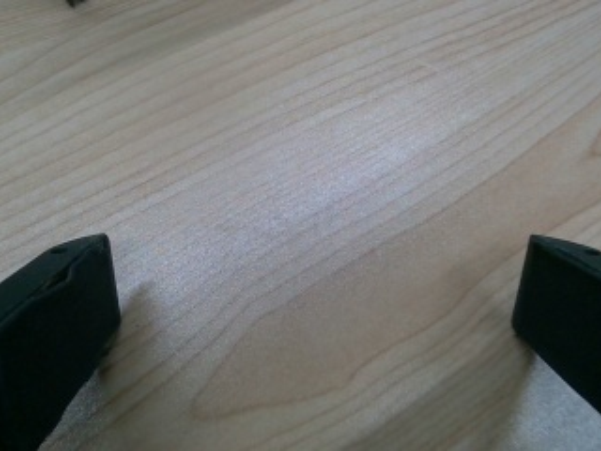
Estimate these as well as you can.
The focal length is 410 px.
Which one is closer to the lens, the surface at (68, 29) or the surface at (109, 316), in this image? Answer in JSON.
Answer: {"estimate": "surface at (109, 316)"}
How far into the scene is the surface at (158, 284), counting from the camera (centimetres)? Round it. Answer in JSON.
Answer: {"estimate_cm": 10}
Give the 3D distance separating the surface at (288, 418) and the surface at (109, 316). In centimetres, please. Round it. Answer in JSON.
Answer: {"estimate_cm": 4}
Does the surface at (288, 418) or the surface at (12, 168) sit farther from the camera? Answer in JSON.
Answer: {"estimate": "surface at (12, 168)"}
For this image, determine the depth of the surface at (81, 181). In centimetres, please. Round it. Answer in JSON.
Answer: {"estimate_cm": 11}
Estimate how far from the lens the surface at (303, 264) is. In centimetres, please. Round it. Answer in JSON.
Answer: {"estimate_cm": 10}
